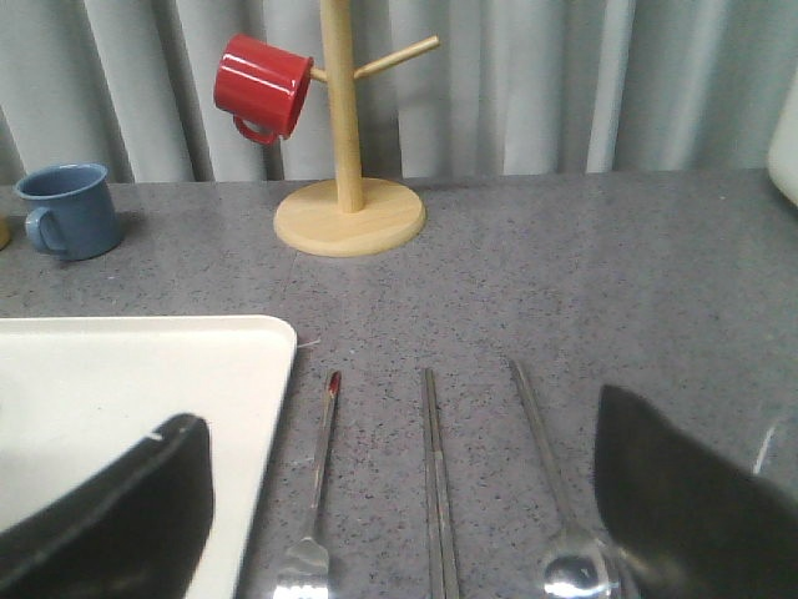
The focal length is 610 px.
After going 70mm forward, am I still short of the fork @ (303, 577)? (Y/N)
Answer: Y
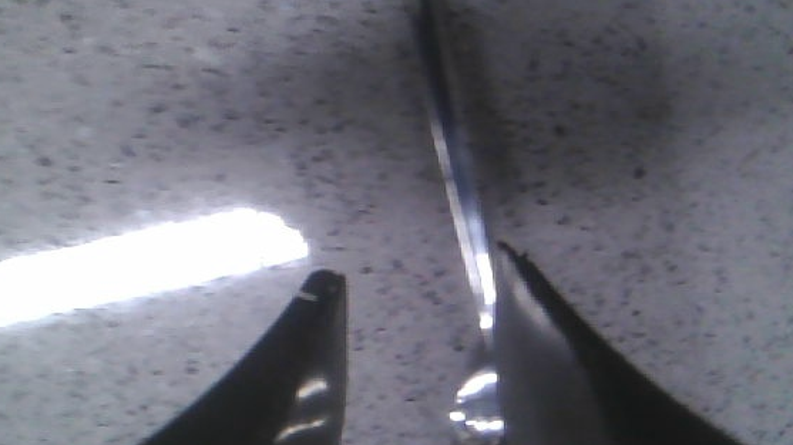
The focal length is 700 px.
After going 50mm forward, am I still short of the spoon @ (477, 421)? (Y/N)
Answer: Y
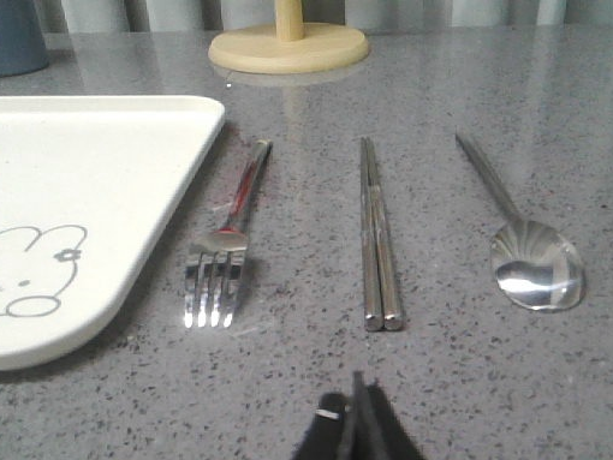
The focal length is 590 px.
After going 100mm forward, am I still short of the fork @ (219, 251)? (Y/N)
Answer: Y
